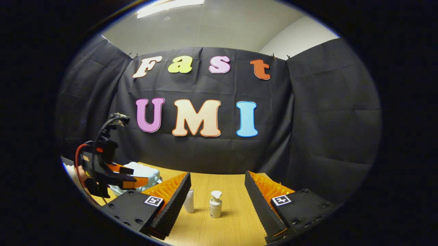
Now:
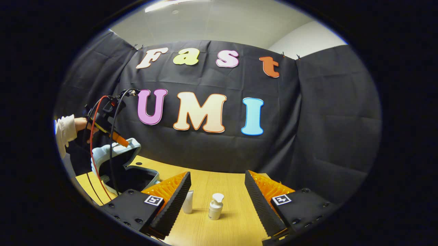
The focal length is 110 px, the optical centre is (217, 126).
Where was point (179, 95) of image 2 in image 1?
[176, 102]
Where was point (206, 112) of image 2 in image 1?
[202, 117]
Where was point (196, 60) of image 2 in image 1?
[190, 68]
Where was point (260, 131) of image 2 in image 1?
[255, 132]
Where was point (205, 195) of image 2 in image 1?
[206, 195]
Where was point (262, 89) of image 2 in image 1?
[255, 92]
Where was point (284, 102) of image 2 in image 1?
[276, 103]
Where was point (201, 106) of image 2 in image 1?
[197, 112]
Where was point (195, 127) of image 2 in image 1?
[193, 133]
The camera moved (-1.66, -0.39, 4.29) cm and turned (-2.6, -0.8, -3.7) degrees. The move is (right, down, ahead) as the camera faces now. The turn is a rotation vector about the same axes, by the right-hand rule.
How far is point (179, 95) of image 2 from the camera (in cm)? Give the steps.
In image 1: (176, 102)
Lens distortion: too large to triangulate
Depth by eye ~ 76.1 cm
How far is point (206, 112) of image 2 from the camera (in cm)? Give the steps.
In image 1: (202, 117)
Lens distortion: small
Corrected for the turn = (202, 117) rotated by (2.6, 0.8, 3.7) degrees = (204, 111)
Shift in x = 204 - 206 = -2 px, too small to triangulate
Depth by eye ~ 76.8 cm
